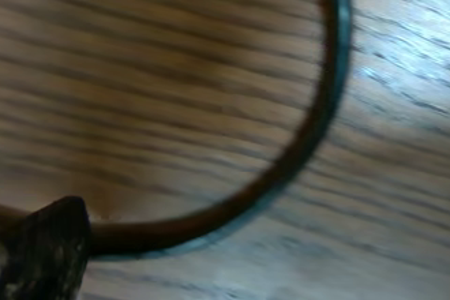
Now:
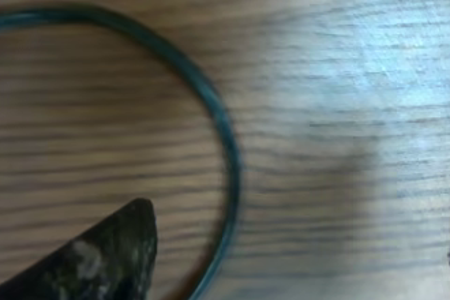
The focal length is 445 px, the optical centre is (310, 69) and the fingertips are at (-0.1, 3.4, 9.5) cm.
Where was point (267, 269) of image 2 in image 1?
[327, 226]
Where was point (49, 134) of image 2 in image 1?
out of view
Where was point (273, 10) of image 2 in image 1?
out of view
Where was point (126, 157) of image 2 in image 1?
[202, 27]
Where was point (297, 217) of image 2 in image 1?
[386, 176]
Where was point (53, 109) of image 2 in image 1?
out of view
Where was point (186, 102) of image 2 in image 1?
out of view
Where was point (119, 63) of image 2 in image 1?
out of view
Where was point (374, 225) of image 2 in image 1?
out of view
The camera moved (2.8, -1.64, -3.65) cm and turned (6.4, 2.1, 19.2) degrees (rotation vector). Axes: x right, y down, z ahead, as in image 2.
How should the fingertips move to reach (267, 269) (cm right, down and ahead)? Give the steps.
Same point in image 1: (327, 226)
Lens distortion: small
With the camera's turn undone = (327, 226) rotated by (-6.4, -2.1, -19.2) degrees = (373, 270)
Parallax in x = 373 - 267 = 106 px
Pixels from centre = 373 - 310 = 63 px
Depth = (focal length × move right - pixels from centre × move ahead) / parallax = (445 × 2.8 - 63 × (-3.65)) / 106 = (1246 - (-229.95)) / 106 = 1475.95 / 106 = 13.9 cm
Right of the camera = (x - centre x) × depth / focal length = (267 - 310) × 13.9 / 445 = -1.3 cm
Down from the camera = (y - centre y) × depth / focal length = (269 - 69) × 13.9 / 445 = 6.2 cm
From the fingertips = (right, down, depth) - fingertips = (-1.3, 6.2, 13.9) - (-0.1, 3.4, 9.5) = (-1.2, 2.8, 4.4) cm
Between the fingers? no
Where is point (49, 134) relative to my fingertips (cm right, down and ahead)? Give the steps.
Same point in image 1: out of view, so can't triangulate
Depth ≈ 13.2 cm
Right of the camera = (x - centre x) × depth / focal length = (49 - 310) × 13.2 / 445 = -7.7 cm
Down from the camera = (y - centre y) × depth / focal length = (134 - 69) × 13.2 / 445 = 1.9 cm
From the fingertips = (right, down, depth) - fingertips = (-7.7, 1.9, 13.2) - (-0.1, 3.4, 9.5) = (-7.6, -1.5, 3.7) cm
Between the fingers? no
